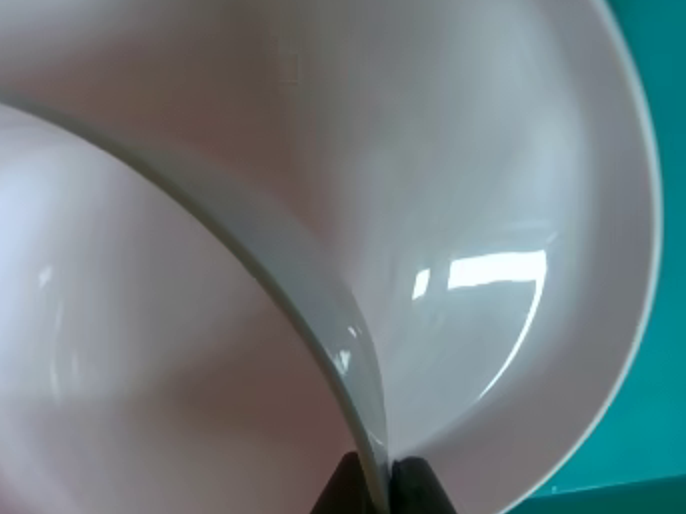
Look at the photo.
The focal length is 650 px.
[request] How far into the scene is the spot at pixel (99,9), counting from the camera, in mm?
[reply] I'd estimate 118 mm.
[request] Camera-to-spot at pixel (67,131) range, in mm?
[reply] The depth is 129 mm.
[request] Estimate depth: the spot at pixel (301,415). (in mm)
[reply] 133 mm from the camera.
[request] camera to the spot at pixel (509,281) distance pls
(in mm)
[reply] Roughly 138 mm.
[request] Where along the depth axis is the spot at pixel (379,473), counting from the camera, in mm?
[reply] Close to 85 mm.
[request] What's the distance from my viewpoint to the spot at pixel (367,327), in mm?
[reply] It's roughly 147 mm from the lens.
